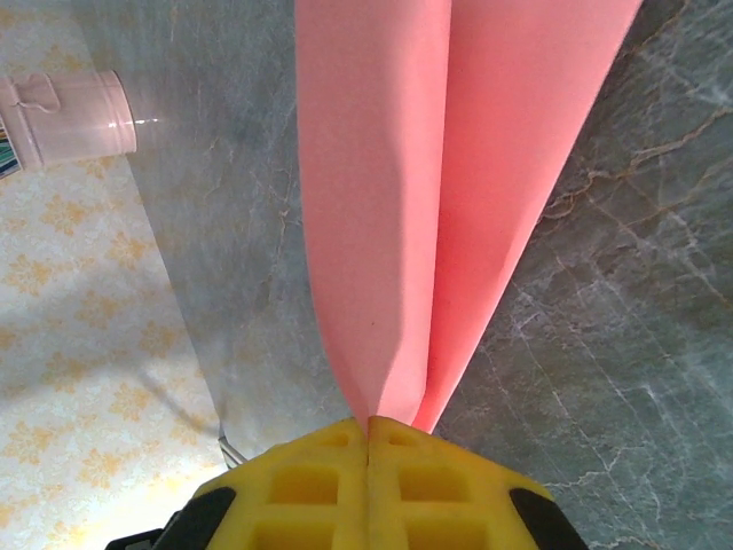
dist pixel <479, 322> to pixel <203, 150> in millimetres? Digits only.

270

Depth comparison between pixel <76, 225> and pixel <203, 150>: which is farther?

pixel <76, 225>

Okay, how far behind pixel <467, 337> does pixel <254, 242> sit in millimetres? Digits only.

165

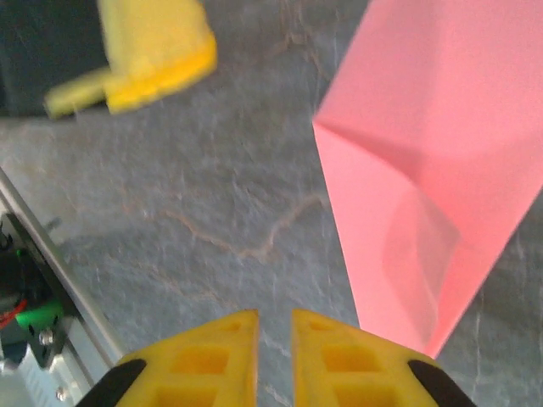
dist pixel <56, 67> to pixel <102, 371> in millimetres? Digits only.

253

Depth comparison between pixel <298, 333> and pixel <56, 67>: which is farther?

pixel <56, 67>

Okay, how far behind pixel <61, 47> does pixel <445, 77> sit in millimetres? Digits only.

40

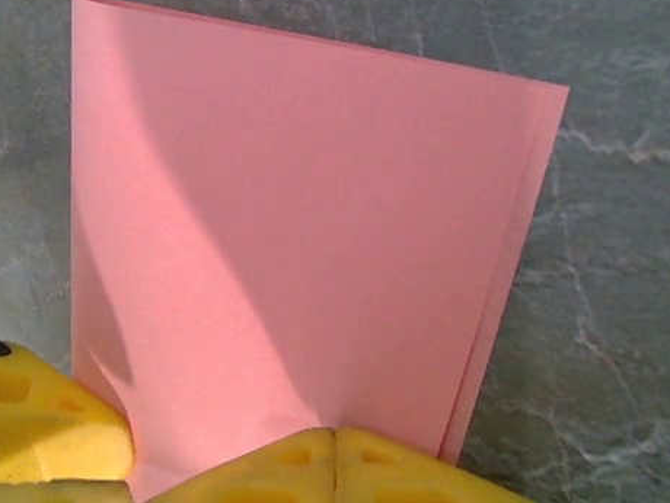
dist pixel <475, 171> to pixel <565, 483> in millimetres? Digits only.

40

Depth comparison between pixel <209, 127> and pixel <107, 422>: which is farther?

pixel <107, 422>

Okay, how far behind pixel <380, 244> does pixel <136, 252> sit in millimetres? Digits only.

40

